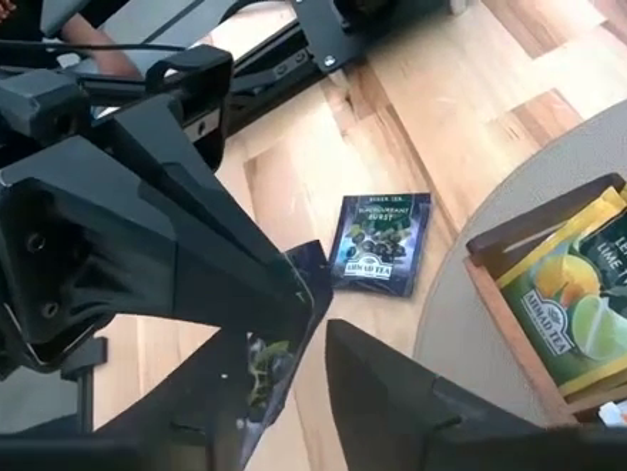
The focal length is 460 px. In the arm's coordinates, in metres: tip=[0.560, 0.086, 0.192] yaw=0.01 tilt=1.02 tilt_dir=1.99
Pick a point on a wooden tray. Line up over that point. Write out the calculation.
Wooden tray: pixel (502, 244)
Where the gripper would land: (464, 447)
Error right in the image: about 0.048 m
Error up in the image: about 0.081 m
Image right, in the arm's axes = (cos(yaw), sin(yaw)) = (cos(0.01), sin(0.01)) = (1.000, 0.010)
Image up, in the arm's axes = (-sin(yaw), cos(yaw)) = (-0.010, 1.000)
Move = error right * image right + error up * image up = 0.048 * (1.000, 0.010) + 0.081 * (-0.010, 1.000) = (0.047, 0.081) m
New position = tip + move = (0.560, 0.086) + (0.047, 0.081) = (0.607, 0.167) m
Distance to move = sqrt(0.047^2 + 0.081^2) = 0.094 m
Lined up to begin with (within 0.02 m)? 0.094 >= 0.02, so no
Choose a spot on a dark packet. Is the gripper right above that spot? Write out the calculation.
Dark packet: pixel (382, 227)
Where the gripper would land: (464, 447)
Error right in the image: about -0.020 m
Error up in the image: about 0.145 m
Image right, in the arm's axes = (cos(yaw), sin(yaw)) = (cos(0.01), sin(0.01)) = (1.000, 0.010)
Image up, in the arm's axes = (-sin(yaw), cos(yaw)) = (-0.010, 1.000)
Move = error right * image right + error up * image up = -0.020 * (1.000, 0.010) + 0.145 * (-0.010, 1.000) = (-0.021, 0.145) m
New position = tip + move = (0.560, 0.086) + (-0.021, 0.145) = (0.539, 0.231) m
Distance to move = sqrt((-0.021)^2 + 0.145^2) = 0.147 m
Lined up (within 0.02 m)? 0.147 >= 0.02, so no
